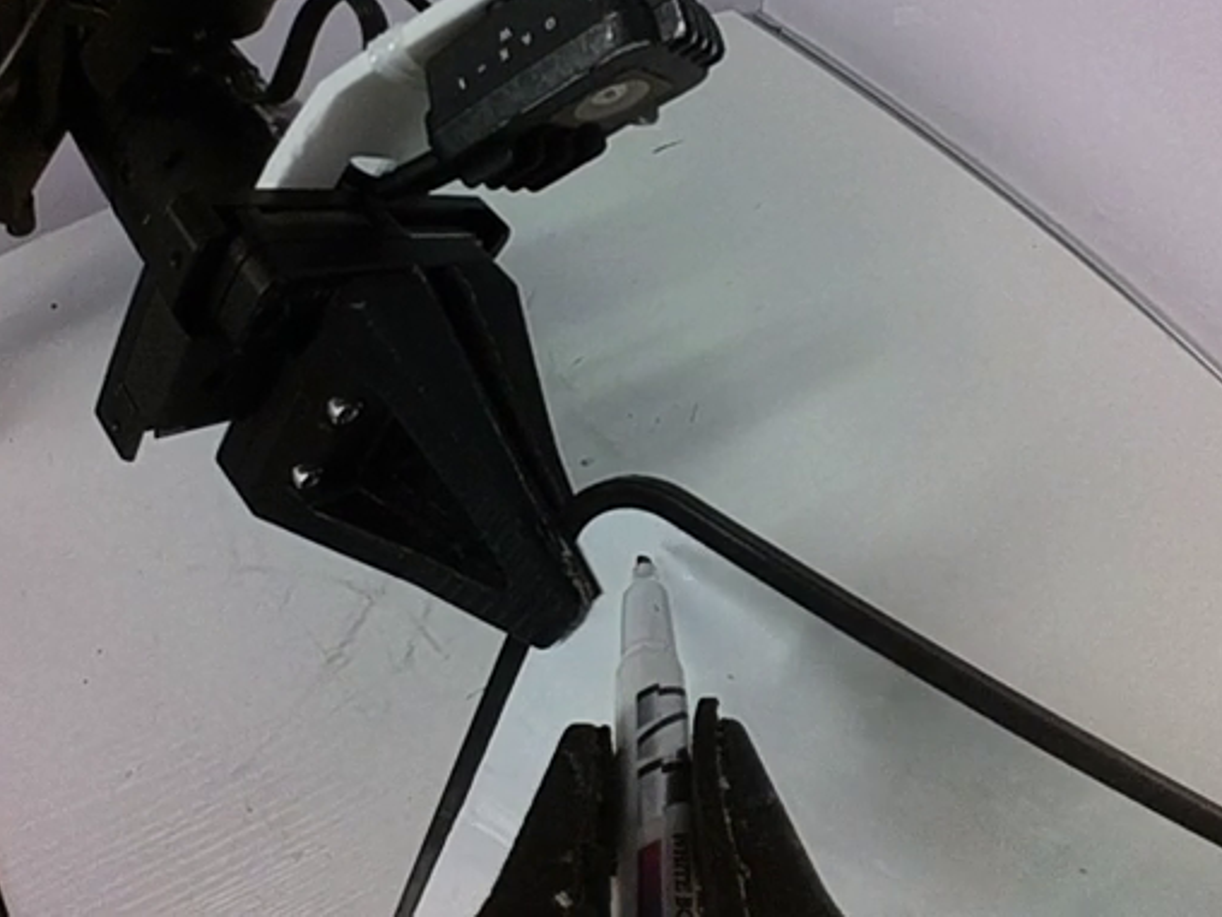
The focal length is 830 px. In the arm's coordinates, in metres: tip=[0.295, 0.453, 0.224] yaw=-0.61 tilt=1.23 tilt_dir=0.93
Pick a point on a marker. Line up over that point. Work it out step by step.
Marker: pixel (648, 667)
Where the gripper would land: (602, 906)
Error right in the image ~ -0.003 m
Error up in the image ~ 0.014 m
Image right, in the arm's axes = (cos(yaw), sin(yaw)) = (cos(-0.61), sin(-0.61)) = (0.820, -0.573)
Image up, in the arm's axes = (-sin(yaw), cos(yaw)) = (0.573, 0.820)
Move = error right * image right + error up * image up = -0.003 * (0.820, -0.573) + 0.014 * (0.573, 0.820) = (0.006, 0.013) m
Goal = tip + move = (0.295, 0.453) + (0.006, 0.013) = (0.301, 0.466) m
Distance to move = sqrt(0.006**2 + 0.013**2) = 0.014 m
Lined up already (within 0.02 m)? 0.014 < 0.02, so yes
